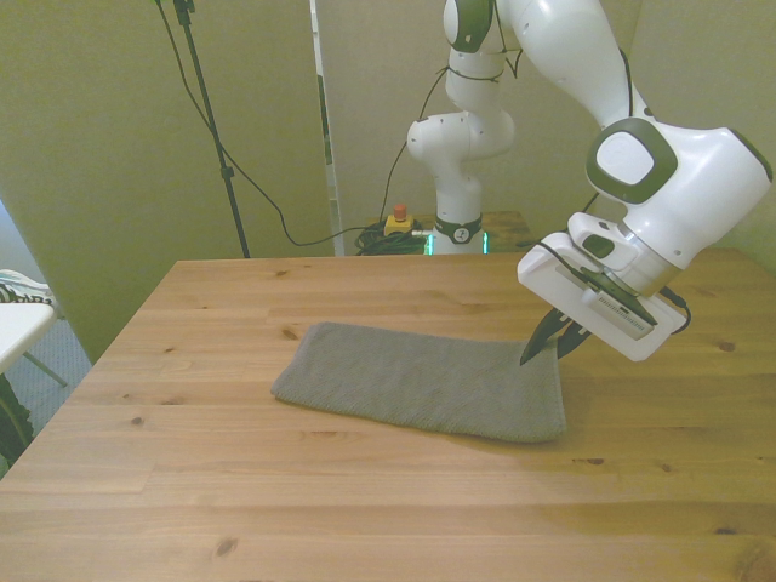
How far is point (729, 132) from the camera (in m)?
0.472
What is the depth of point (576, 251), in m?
0.542
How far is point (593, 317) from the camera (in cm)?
58.1
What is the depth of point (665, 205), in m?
0.501
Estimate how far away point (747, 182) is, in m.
0.461
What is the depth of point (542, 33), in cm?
62.9
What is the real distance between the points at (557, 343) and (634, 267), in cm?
14.6
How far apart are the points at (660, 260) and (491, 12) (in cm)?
47.3
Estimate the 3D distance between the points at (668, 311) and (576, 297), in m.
0.104
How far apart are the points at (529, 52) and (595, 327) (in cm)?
38.9
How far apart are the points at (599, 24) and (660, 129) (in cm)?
18.9
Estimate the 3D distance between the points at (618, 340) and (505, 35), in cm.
51.4
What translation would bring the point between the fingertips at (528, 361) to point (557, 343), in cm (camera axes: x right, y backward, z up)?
2.9, 2.9, 2.8
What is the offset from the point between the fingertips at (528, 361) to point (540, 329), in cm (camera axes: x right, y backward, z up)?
0.7, 3.1, 4.7
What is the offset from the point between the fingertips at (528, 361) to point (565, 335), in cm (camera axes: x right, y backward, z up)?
3.8, 3.6, 4.0
